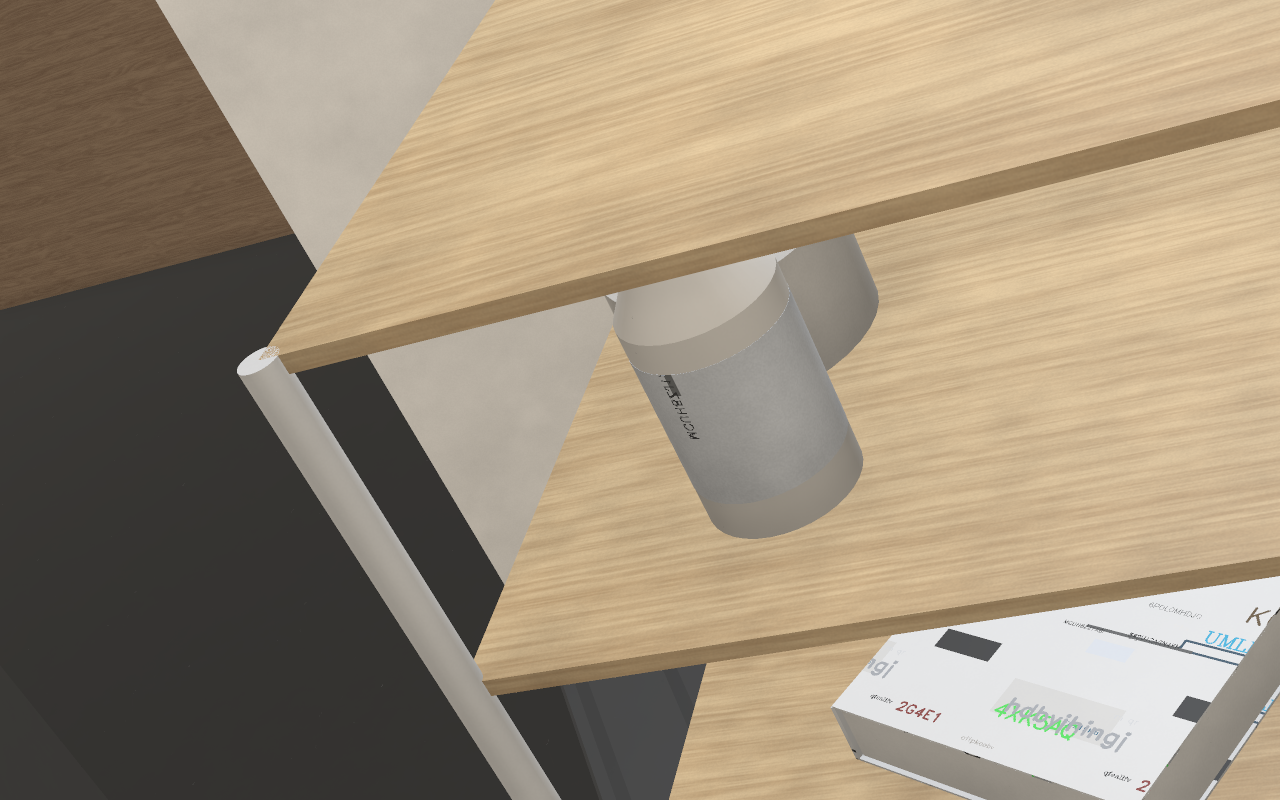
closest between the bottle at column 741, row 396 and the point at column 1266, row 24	The point at column 1266, row 24.
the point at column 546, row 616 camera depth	609 mm.
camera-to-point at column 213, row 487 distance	3214 mm.
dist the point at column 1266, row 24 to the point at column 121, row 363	3623 mm.
